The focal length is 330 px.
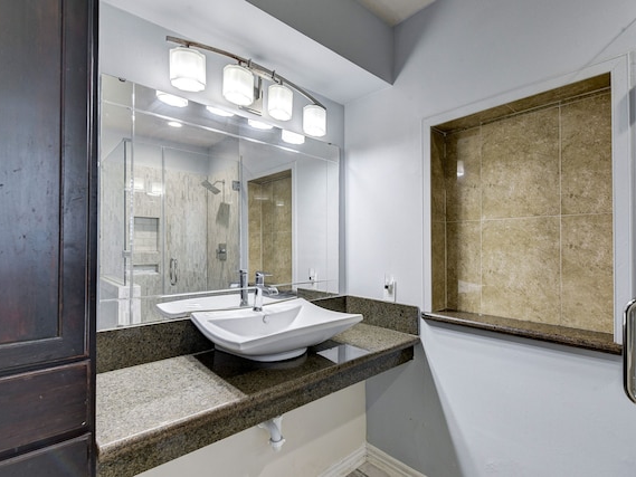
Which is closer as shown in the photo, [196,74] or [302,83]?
[196,74]

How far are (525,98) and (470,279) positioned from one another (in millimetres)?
896

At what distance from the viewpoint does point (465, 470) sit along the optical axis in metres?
1.56

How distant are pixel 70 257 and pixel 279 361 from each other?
2.93 feet

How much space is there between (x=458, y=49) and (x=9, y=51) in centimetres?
170

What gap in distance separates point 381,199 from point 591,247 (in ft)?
3.18

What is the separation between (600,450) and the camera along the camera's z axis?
1205 millimetres

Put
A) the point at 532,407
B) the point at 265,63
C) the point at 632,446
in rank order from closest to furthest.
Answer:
the point at 632,446 → the point at 532,407 → the point at 265,63

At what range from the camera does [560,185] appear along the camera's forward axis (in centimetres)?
146

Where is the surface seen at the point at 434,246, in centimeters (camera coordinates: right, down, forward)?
(61, 4, 173)

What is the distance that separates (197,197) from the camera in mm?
1471

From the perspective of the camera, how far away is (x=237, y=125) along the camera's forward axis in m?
1.60

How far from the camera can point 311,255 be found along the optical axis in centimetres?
198

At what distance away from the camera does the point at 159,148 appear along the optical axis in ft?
4.48

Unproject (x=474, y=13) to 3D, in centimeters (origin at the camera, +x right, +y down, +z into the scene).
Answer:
(73, -106, 155)

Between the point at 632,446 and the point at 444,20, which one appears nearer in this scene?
the point at 632,446

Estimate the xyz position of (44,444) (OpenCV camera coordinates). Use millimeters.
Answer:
(-557, 418, 657)

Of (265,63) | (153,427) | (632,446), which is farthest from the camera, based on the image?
(265,63)

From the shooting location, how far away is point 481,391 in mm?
1517

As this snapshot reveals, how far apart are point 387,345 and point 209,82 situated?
150 cm

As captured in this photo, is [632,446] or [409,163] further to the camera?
[409,163]

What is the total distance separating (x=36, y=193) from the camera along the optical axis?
66 cm

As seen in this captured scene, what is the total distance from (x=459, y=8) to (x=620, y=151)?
3.28ft
